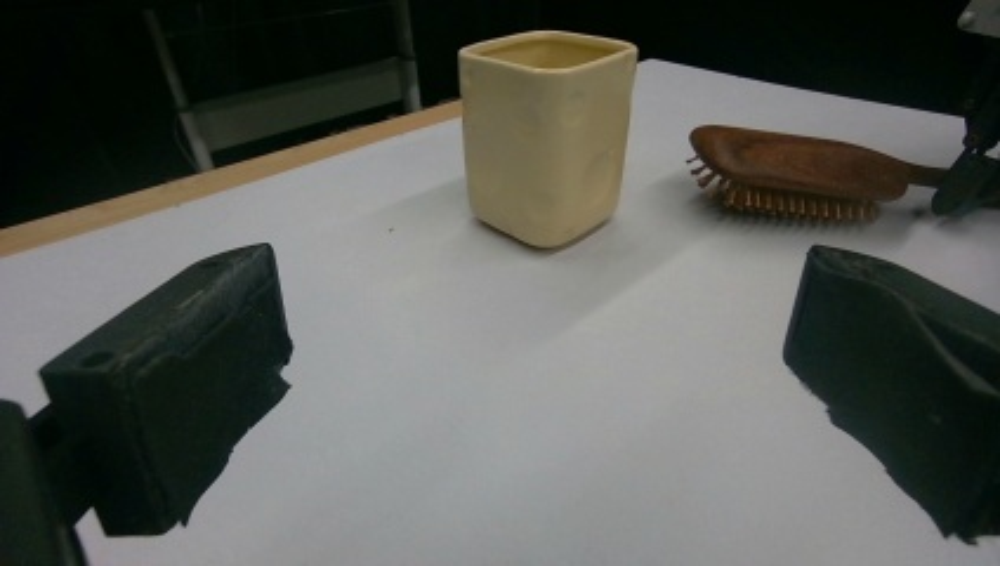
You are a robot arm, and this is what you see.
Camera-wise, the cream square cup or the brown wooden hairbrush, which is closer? the cream square cup
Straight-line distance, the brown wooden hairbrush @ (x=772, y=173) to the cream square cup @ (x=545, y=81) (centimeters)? 17.3 centimeters
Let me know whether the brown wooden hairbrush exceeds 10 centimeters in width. no
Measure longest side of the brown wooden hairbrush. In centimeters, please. 15.0 centimeters
